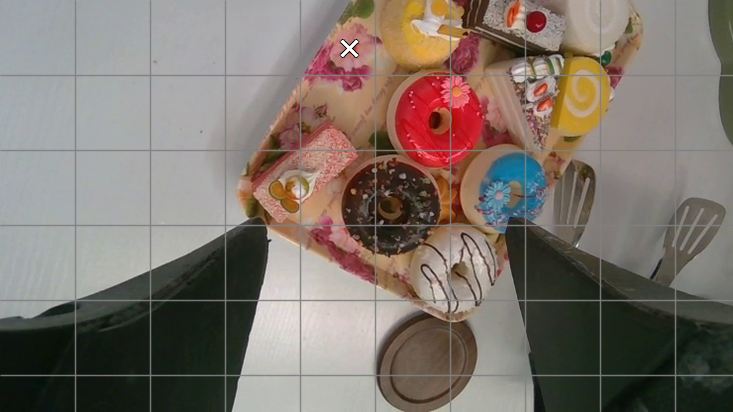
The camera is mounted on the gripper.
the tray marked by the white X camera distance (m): 0.287
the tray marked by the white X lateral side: left
